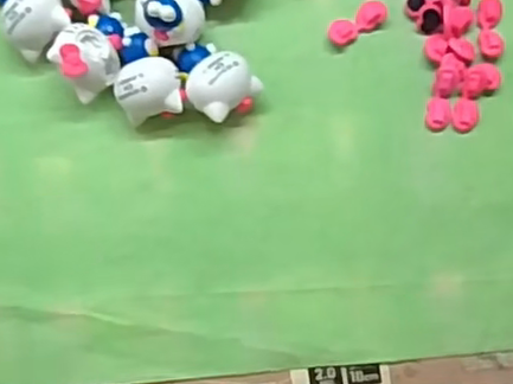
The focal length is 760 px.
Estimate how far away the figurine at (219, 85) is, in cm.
28.2
